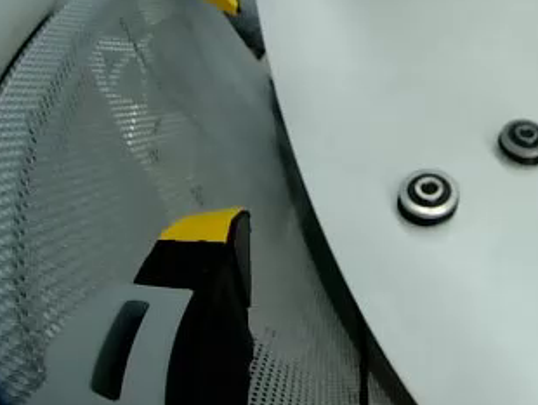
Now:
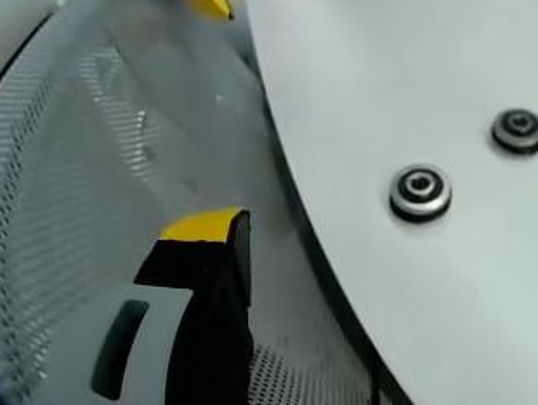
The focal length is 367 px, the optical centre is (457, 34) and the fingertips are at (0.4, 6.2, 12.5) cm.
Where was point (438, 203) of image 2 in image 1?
[445, 208]
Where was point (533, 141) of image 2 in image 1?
out of view
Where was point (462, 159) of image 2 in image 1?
[469, 166]
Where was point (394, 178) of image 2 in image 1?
[403, 181]
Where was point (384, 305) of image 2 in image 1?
[391, 308]
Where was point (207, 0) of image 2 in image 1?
out of view
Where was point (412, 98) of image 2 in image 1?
[420, 103]
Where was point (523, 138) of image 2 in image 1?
[528, 149]
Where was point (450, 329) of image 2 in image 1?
[454, 331]
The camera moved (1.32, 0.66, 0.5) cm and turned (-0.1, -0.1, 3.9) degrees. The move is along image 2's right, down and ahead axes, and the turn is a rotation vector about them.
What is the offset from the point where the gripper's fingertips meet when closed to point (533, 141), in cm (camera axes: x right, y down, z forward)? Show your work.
Match in image 1: out of view, so can't triangulate
Depth: about 27.4 cm
Right of the camera: about 5.9 cm
Down from the camera: about 8.3 cm
Offset = (right, down, depth) - fingertips = (5.9, 8.3, 27.4) - (0.4, 6.2, 12.5) = (5.5, 2.1, 14.9) cm
Is that point where the fingertips would close? no
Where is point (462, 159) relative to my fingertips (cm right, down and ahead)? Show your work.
Match in image 1: (469, 166)
Lens distortion: small
With the camera's turn undone = (469, 166) rotated by (0.1, 0.1, -3.9) degrees = (479, 164)
Shift in x = 479 - 462 = 17 px
Pixels from centre = 479 - 457 = 22 px
Depth = (focal length * move right - pixels from centre * move ahead) / shift = (367 * 1.32 - 22 * 0.5) / 17 = (484.44 - 11) / 17 = 473.44 / 17 = 27.8 cm
Right of the camera: about 0.4 cm
Down from the camera: about 9.8 cm
Offset = (right, down, depth) - fingertips = (0.4, 9.8, 27.8) - (0.4, 6.2, 12.5) = (0.0, 3.6, 15.3) cm
Is that point where the fingertips would close? no
